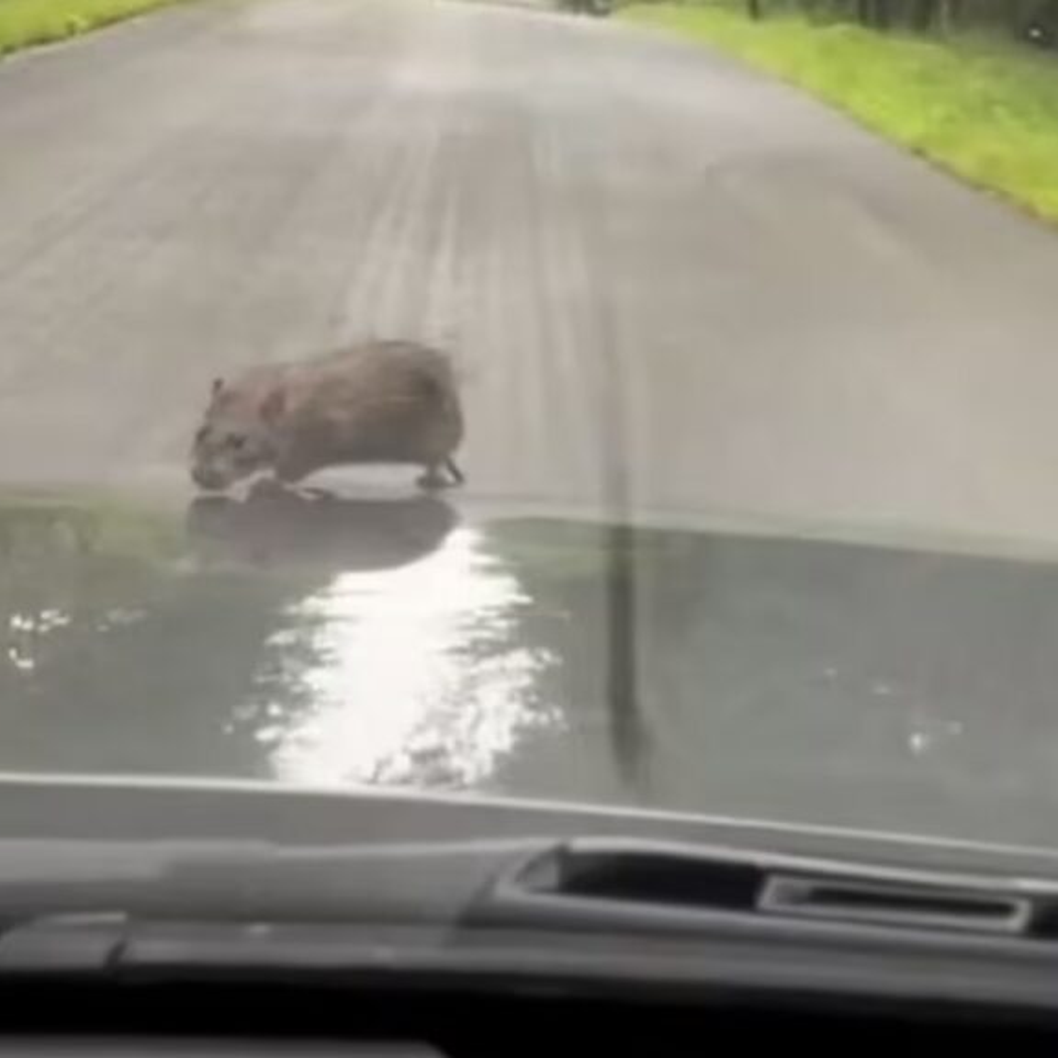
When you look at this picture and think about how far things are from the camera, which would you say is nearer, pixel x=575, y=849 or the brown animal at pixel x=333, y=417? pixel x=575, y=849
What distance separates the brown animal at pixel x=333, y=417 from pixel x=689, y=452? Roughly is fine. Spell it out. fifty-six centimetres
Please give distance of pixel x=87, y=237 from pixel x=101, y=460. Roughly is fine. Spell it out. thirty-nine centimetres
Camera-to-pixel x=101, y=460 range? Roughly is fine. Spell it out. four hundred fifty-five centimetres
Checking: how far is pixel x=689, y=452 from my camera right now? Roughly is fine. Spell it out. four hundred sixty-two centimetres
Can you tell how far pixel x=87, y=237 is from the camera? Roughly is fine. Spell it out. four hundred eighty-eight centimetres
